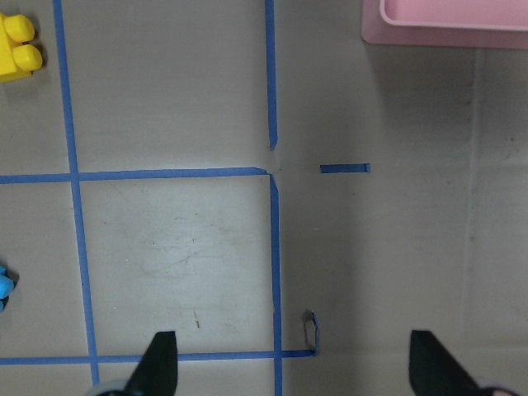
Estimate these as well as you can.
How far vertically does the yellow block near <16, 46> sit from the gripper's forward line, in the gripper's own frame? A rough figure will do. 19 centimetres up
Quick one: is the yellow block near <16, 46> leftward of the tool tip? yes
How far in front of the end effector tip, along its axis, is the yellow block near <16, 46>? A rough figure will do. 28 centimetres
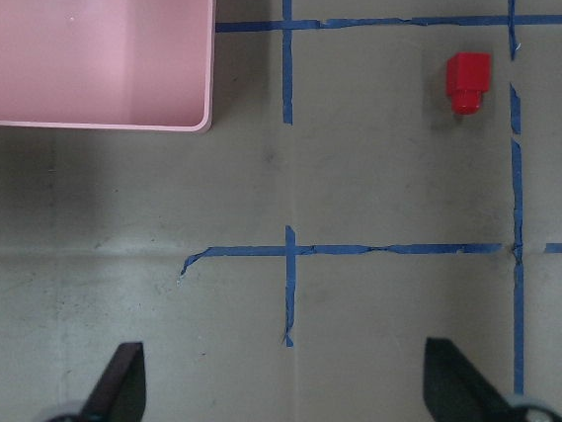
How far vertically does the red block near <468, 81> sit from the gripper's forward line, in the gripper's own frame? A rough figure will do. 13 centimetres up
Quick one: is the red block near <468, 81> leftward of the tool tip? no
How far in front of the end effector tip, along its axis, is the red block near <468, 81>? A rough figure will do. 31 centimetres
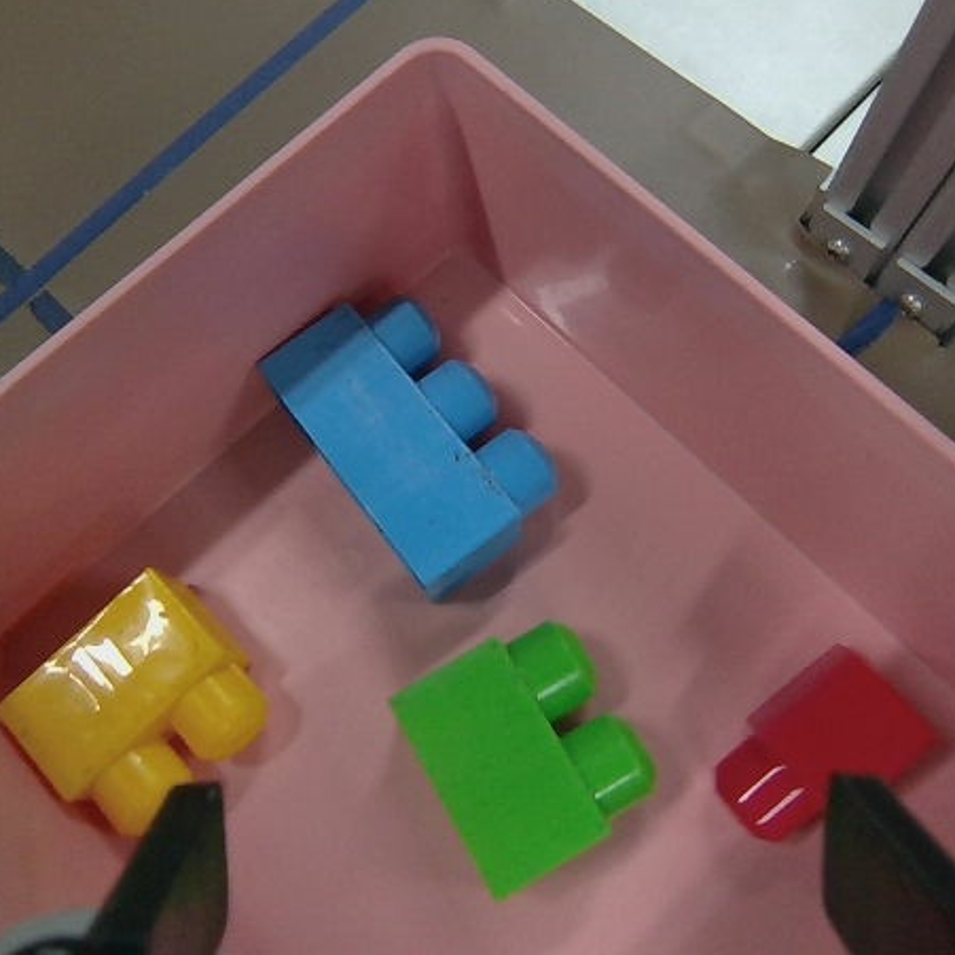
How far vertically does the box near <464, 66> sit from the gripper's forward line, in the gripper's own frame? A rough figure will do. 15 centimetres up
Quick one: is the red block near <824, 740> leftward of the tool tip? no
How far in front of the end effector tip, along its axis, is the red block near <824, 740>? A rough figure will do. 13 centimetres
